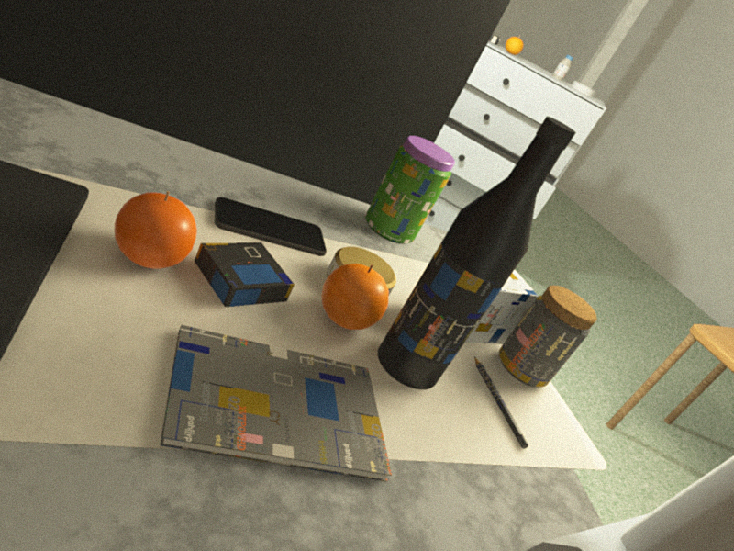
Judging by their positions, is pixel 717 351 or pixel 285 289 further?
pixel 717 351

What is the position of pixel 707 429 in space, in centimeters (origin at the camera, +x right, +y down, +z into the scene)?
(136.5, 61.5, 234.4)

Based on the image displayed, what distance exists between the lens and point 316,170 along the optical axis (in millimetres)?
1218

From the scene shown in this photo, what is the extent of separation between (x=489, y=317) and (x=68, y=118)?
24.03 inches

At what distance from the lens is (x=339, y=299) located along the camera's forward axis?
0.63 m

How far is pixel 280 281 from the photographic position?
0.64 m

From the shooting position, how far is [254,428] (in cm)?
47.7

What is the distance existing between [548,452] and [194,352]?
39.4 centimetres

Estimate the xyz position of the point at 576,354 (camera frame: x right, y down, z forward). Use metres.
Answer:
(0.849, 0.321, 2.371)

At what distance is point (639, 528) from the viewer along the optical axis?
0.34 m

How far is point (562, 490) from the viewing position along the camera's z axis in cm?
60.0

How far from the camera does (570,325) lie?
68.9cm

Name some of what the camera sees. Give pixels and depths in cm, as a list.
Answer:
- phone (269, 226): 76.0 cm
- jar (409, 190): 85.8 cm
- book (272, 407): 50.5 cm
- pencil (502, 405): 66.4 cm

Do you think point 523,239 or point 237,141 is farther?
point 237,141

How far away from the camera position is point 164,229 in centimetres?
56.0

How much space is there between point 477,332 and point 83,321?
1.509 ft

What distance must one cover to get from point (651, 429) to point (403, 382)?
187.5 centimetres

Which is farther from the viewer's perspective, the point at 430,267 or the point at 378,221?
the point at 378,221
